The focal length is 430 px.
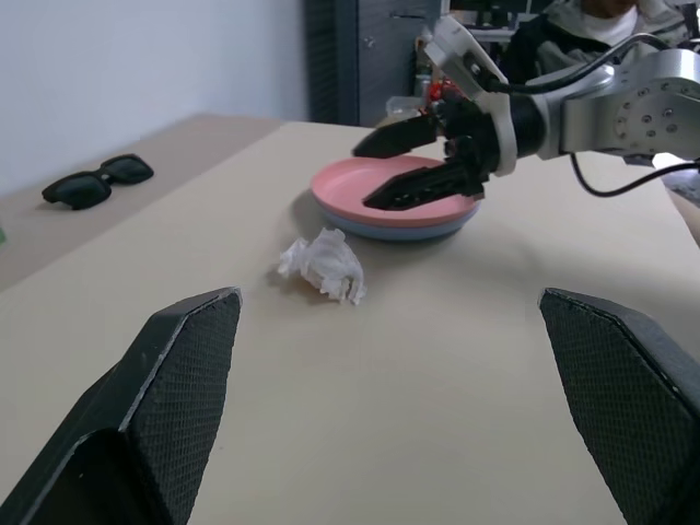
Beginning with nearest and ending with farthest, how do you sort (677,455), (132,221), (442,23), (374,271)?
(677,455)
(442,23)
(374,271)
(132,221)

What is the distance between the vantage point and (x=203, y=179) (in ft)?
1.87

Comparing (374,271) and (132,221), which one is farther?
(132,221)

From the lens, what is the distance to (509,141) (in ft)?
1.06

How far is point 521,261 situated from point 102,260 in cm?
39.4

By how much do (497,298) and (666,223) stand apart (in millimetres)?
260

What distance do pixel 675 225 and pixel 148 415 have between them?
21.67 inches

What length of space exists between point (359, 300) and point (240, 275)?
11.1 cm

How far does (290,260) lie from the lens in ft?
1.19

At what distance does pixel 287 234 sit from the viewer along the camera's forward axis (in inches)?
17.25

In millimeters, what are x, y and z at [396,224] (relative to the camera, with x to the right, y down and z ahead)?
(42, -38, 399)

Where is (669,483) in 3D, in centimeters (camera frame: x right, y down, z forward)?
(4.6, 3.1, 6.1)

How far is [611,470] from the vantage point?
7.4cm

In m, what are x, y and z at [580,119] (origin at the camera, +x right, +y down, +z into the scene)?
(0.173, -0.111, 0.322)

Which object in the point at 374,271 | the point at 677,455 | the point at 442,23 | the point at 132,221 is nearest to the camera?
the point at 677,455

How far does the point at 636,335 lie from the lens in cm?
7.0

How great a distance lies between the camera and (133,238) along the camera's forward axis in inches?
17.36

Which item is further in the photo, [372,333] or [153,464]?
[372,333]

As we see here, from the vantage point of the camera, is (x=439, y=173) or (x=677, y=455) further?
(x=439, y=173)

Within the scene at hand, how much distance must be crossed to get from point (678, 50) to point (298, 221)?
0.34 m

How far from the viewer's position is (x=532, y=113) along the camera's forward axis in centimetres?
32.7

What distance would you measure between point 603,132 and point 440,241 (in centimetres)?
16.5

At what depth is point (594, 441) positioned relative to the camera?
0.262ft
